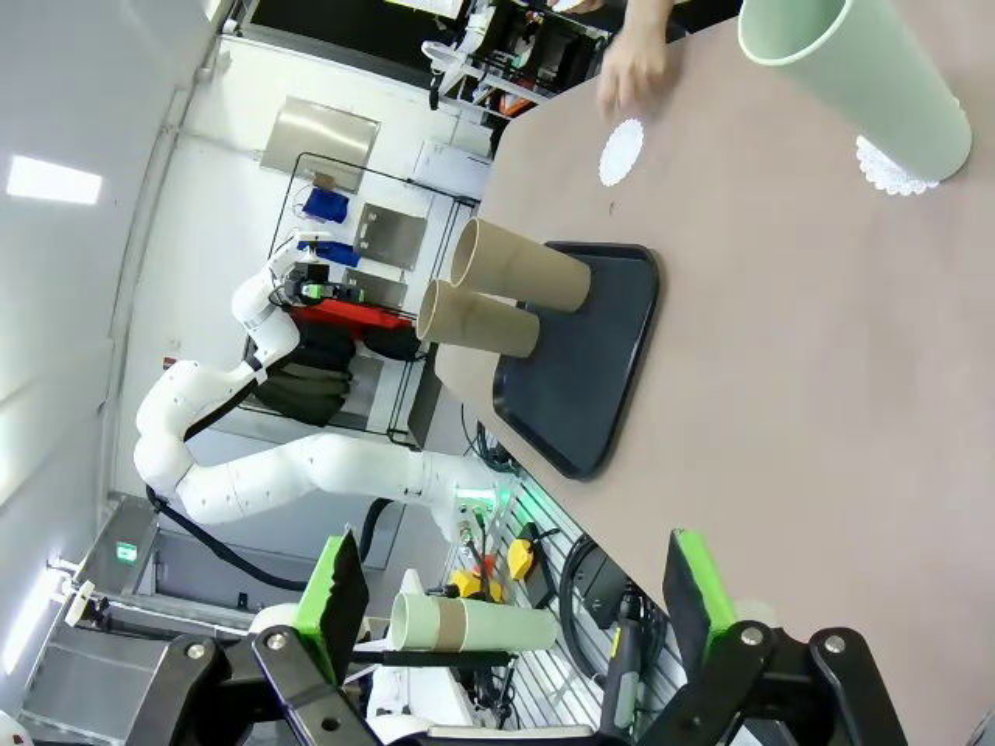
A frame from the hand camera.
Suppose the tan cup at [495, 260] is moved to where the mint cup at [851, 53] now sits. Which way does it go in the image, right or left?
Right.
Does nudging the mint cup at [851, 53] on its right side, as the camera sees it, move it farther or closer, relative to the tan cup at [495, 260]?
Closer.
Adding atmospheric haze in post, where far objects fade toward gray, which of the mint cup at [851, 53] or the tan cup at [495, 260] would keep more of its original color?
The mint cup.
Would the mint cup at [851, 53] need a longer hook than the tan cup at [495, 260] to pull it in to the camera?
No.
